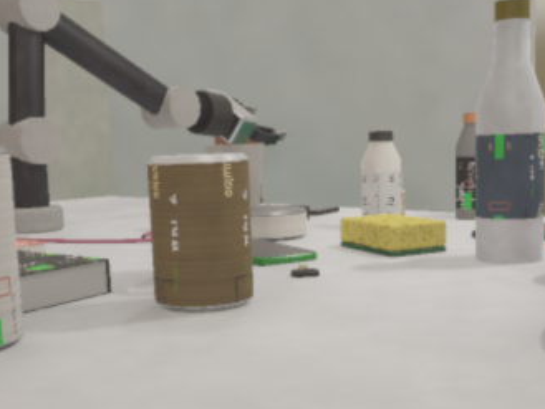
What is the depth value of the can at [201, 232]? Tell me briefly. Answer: About 0.537 m.
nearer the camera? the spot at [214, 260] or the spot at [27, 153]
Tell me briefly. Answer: Pretty sure it's the spot at [214, 260].
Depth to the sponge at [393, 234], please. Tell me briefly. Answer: Depth: 0.761 m.
